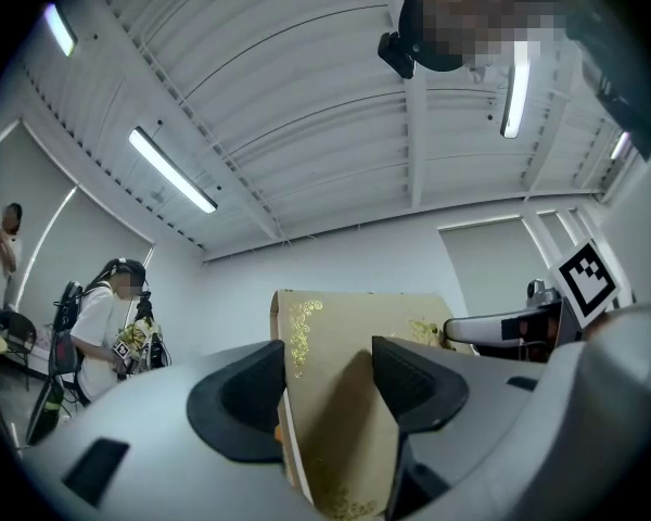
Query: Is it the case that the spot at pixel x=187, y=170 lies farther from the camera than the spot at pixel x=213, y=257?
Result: No
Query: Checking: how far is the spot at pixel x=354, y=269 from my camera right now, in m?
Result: Around 1.85 metres
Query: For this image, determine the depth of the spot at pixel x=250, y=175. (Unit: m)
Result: Around 1.57 metres
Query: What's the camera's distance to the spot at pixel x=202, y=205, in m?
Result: Around 1.44 metres
